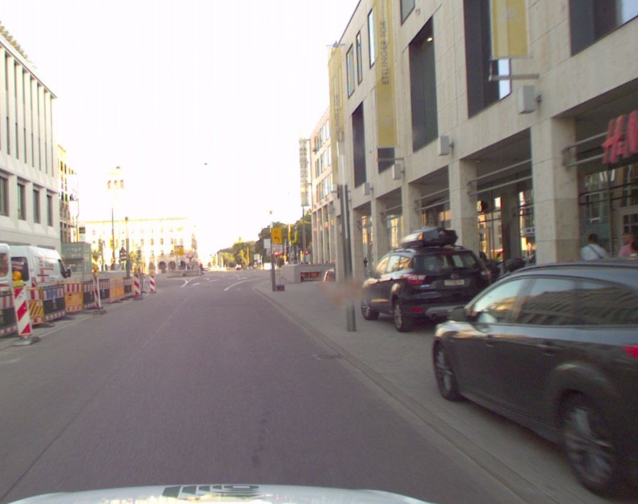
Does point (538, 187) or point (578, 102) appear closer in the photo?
point (578, 102)

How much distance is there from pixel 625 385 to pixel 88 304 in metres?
18.8

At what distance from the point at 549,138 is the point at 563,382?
1044 cm

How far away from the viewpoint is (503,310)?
547 cm

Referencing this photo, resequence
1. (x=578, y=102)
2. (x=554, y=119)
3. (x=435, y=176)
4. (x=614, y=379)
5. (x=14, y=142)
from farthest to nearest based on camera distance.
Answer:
(x=14, y=142) > (x=435, y=176) > (x=554, y=119) > (x=578, y=102) > (x=614, y=379)

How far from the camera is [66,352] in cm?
1045

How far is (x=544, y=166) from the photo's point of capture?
46.2 ft

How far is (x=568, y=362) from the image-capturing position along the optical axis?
438 centimetres

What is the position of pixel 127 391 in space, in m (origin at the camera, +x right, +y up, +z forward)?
(-2.43, -1.72, 7.06)

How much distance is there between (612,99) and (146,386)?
10.2 m

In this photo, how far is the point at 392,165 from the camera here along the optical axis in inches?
1096

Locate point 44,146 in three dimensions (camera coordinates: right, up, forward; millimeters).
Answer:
(-16727, 6338, 33329)

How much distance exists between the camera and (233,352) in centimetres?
1051

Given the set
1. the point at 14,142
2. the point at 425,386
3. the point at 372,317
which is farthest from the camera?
the point at 14,142

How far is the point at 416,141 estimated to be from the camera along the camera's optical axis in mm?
22790

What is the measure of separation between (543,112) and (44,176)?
28757mm

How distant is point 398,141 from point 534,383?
20303 mm

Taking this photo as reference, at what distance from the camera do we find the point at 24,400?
21.4ft

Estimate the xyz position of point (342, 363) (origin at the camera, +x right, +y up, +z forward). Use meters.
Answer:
(0.27, -1.72, 9.46)

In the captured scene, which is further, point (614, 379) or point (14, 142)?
point (14, 142)

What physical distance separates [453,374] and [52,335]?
35.2 feet

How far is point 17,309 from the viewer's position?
466 inches
